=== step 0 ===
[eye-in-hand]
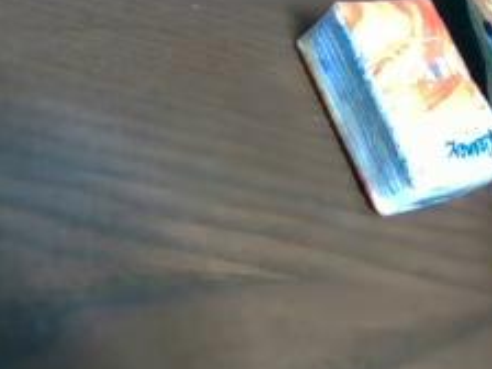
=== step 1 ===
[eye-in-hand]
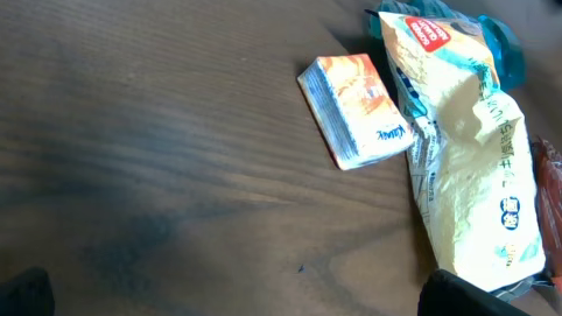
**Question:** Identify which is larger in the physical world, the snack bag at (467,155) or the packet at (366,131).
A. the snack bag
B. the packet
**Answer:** A

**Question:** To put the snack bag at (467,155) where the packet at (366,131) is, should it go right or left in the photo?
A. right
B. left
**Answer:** B

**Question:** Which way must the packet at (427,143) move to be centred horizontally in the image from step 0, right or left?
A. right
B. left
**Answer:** B

